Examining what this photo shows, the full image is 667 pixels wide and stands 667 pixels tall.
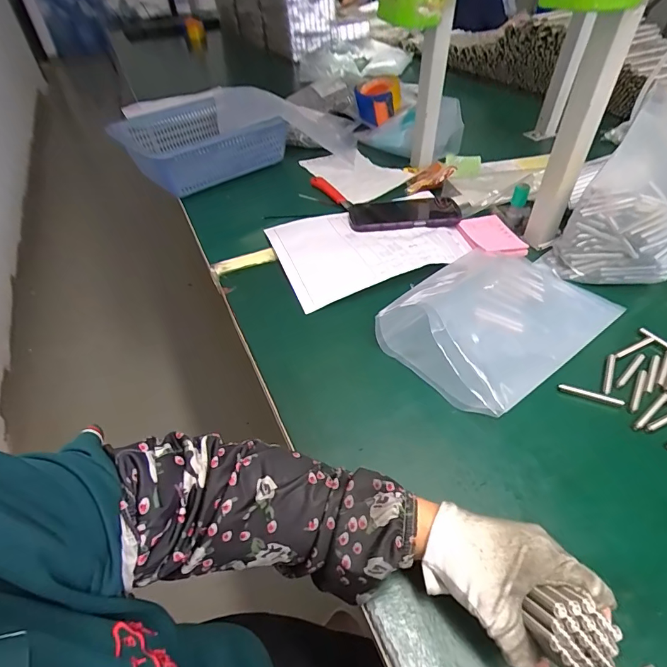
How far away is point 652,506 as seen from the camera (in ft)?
1.132

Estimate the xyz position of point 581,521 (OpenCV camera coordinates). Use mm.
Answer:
(204, 154, 338)

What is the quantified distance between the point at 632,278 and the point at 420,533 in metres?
0.444

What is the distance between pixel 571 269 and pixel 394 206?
0.299 metres

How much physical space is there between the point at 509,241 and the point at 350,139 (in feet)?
1.582

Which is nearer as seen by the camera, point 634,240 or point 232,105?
point 634,240

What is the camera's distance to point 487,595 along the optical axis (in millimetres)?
254

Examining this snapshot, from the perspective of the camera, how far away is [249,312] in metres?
0.532

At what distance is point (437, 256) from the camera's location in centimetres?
55.8

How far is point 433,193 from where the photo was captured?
2.343ft

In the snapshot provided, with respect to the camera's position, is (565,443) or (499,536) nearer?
(499,536)

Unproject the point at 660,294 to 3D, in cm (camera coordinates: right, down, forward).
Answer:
(42.0, -5.1, 52.9)

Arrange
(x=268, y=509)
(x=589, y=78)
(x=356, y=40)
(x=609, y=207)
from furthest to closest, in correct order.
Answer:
(x=356, y=40)
(x=609, y=207)
(x=589, y=78)
(x=268, y=509)

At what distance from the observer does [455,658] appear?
0.274 metres

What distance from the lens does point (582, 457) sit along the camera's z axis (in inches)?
14.87

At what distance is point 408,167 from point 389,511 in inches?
27.20

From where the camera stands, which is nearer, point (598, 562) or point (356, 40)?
point (598, 562)

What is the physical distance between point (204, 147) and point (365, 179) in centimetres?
29.3

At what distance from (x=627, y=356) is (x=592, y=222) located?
0.173 m

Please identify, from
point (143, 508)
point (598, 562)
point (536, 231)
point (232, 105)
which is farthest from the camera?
point (232, 105)

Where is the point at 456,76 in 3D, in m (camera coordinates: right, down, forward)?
(0.421, -0.877, 1.407)

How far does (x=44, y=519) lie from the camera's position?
0.202 meters

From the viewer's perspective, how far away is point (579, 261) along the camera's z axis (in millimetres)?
536
